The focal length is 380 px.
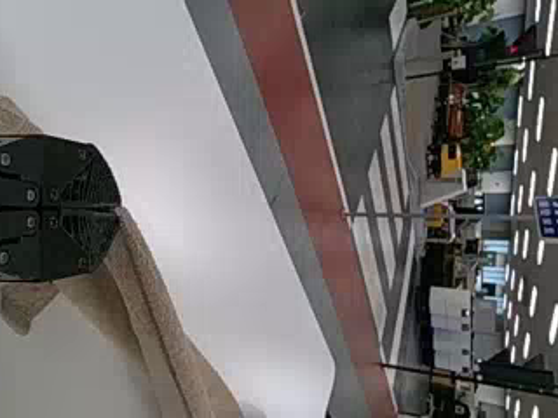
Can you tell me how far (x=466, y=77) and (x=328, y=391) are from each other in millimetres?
11978

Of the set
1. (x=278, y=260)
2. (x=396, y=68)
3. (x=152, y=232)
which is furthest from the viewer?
(x=396, y=68)

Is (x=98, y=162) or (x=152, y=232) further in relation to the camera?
(x=152, y=232)

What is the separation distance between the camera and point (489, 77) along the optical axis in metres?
10.915

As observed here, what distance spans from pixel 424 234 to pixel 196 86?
921.6cm

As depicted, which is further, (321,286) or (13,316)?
(321,286)

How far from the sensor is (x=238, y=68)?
204.6cm

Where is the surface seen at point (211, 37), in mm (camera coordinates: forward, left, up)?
(1837, 334, 851)

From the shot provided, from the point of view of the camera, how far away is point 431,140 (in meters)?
9.713

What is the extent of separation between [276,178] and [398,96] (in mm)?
4741

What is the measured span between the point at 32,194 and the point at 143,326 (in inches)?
8.50

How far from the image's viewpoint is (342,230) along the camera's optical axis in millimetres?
3777

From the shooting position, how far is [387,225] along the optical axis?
5707mm

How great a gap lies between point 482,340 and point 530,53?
612.9 cm

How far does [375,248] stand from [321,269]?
2006 millimetres

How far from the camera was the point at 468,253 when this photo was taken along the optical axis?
394.66 inches

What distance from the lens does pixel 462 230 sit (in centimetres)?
994.8

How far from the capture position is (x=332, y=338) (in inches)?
137.37

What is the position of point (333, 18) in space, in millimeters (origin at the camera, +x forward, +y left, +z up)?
(3563, -506, 1787)

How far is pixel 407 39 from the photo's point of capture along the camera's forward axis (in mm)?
7060

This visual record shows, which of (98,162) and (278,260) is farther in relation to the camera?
(278,260)

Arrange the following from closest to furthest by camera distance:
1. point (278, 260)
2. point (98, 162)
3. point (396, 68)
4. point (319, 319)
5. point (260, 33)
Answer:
1. point (98, 162)
2. point (278, 260)
3. point (260, 33)
4. point (319, 319)
5. point (396, 68)

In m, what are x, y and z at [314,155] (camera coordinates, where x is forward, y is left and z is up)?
(3.097, -0.281, 0.431)
